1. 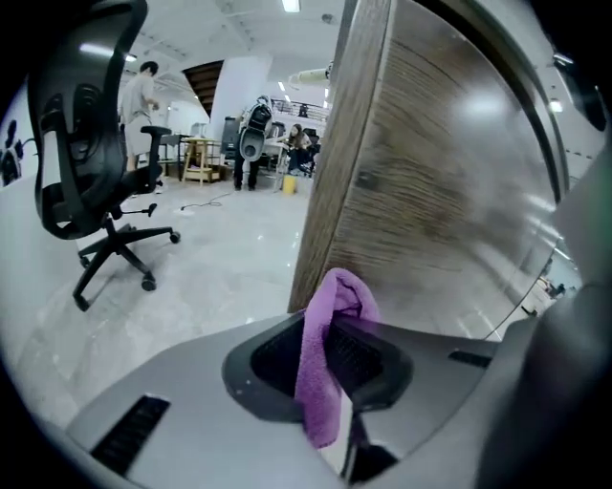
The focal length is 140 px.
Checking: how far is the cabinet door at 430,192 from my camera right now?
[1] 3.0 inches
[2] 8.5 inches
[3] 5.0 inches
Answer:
[1]
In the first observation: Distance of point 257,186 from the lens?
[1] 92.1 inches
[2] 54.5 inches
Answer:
[1]
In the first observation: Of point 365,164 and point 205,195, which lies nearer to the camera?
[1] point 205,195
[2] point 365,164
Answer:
[2]
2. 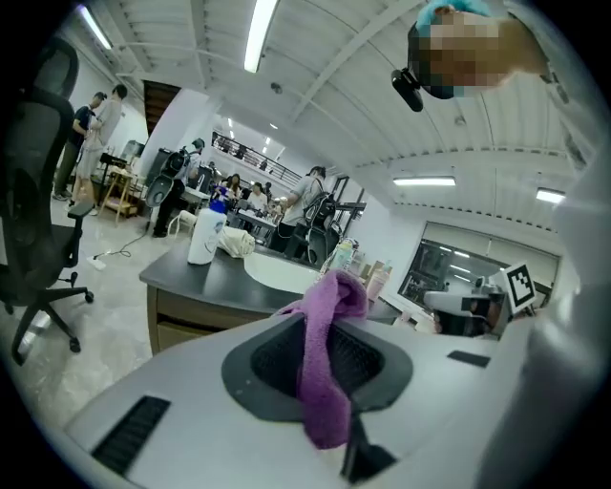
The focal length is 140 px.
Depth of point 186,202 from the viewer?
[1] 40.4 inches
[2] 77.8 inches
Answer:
[2]
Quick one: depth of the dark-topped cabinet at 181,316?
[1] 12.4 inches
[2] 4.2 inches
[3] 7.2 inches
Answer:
[3]
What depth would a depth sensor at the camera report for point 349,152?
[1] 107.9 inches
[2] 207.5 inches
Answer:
[1]
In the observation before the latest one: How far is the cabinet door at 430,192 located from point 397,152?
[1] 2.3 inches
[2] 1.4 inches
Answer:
[2]
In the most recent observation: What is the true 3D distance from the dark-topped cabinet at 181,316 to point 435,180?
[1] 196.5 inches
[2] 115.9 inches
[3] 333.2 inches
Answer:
[2]
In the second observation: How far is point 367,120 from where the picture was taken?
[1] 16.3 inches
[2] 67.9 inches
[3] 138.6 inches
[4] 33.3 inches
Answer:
[2]
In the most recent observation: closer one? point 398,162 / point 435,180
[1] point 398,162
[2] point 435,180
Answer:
[2]
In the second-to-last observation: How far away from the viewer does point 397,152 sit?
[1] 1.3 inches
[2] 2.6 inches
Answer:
[2]
